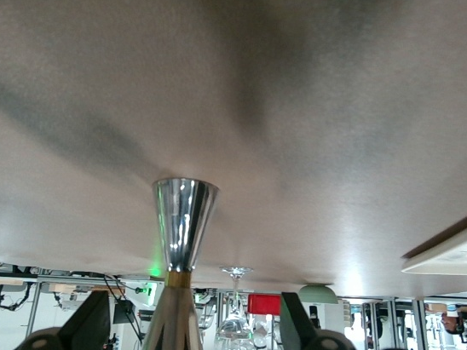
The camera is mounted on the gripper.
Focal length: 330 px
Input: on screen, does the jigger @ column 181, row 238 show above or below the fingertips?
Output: The jigger @ column 181, row 238 appears above the fingertips in the frame.
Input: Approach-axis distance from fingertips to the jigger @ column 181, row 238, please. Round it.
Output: Estimated 2 cm.
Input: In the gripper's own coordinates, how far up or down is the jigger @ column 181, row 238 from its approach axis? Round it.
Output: It's 3 cm up.
